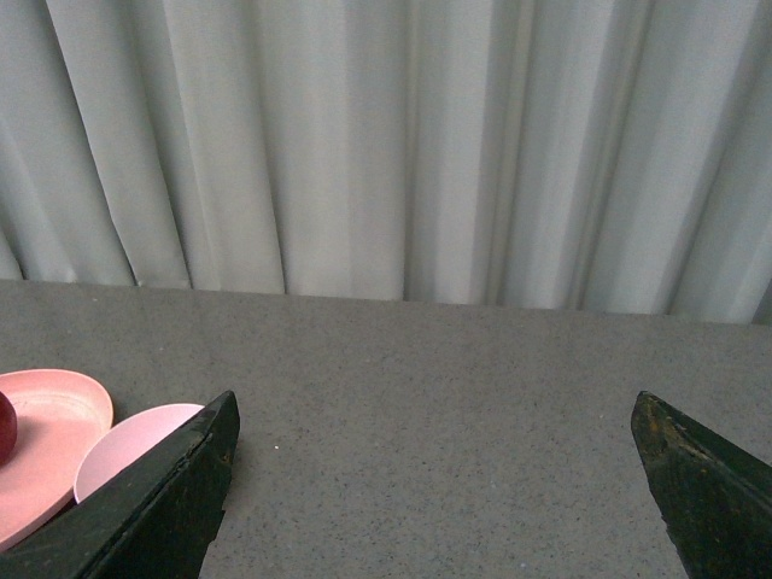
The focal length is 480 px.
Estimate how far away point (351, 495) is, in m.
0.412
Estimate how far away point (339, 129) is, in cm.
57.0
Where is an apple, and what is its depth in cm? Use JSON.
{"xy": [6, 409], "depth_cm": 43.2}
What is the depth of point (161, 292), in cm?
70.9
